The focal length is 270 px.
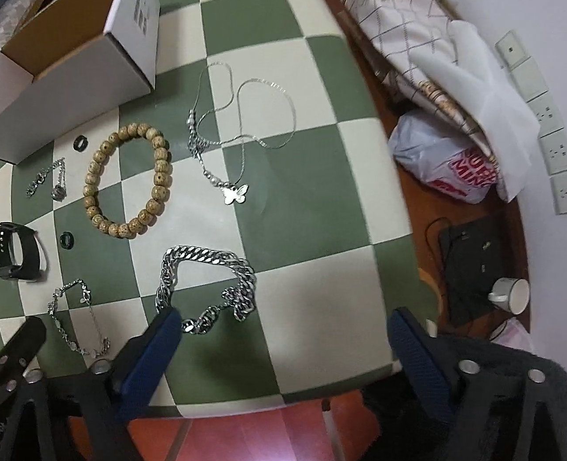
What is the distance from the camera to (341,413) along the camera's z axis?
1.849 feet

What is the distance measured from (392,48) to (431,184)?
1.032 feet

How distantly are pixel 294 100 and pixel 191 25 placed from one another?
0.402 ft

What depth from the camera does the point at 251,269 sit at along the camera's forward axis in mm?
157

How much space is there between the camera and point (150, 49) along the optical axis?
0.154 metres

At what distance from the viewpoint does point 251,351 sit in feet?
0.509

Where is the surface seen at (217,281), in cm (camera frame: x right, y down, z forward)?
(-4.0, 3.0, 15.8)

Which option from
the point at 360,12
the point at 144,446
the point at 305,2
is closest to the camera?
the point at 305,2

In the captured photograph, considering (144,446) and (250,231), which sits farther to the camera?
(144,446)

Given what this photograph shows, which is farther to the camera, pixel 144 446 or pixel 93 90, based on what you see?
pixel 144 446

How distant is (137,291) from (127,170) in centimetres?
8.3

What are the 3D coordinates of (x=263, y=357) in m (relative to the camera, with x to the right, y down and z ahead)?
(-0.012, 0.079, 0.155)

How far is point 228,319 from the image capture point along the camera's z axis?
15.7 centimetres

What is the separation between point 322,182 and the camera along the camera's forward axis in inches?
6.37

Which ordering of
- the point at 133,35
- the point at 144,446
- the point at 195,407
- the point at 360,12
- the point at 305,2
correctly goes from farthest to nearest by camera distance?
the point at 144,446 → the point at 360,12 → the point at 305,2 → the point at 195,407 → the point at 133,35

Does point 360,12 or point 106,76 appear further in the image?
point 360,12

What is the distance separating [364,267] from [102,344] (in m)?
0.193

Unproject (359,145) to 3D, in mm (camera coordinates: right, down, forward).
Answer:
(49, -54, 163)

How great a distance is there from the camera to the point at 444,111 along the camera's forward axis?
0.403m

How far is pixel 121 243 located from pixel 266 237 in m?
0.100

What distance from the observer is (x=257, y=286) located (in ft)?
0.518

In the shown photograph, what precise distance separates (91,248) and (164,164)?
0.274ft

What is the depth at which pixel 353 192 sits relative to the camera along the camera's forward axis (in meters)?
0.161
